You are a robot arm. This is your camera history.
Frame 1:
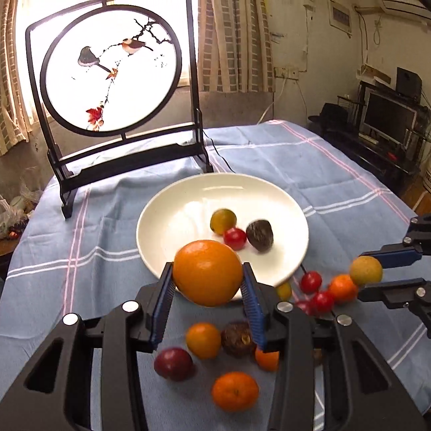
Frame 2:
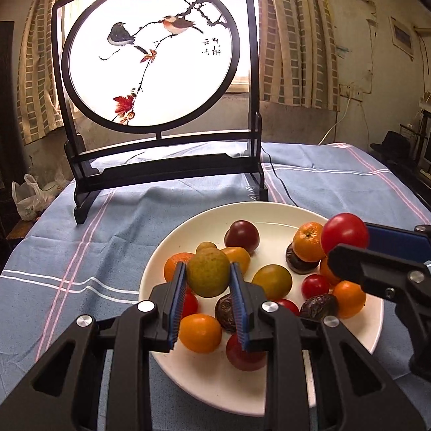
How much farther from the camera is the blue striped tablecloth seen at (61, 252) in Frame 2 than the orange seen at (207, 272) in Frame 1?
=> 0.163 m.
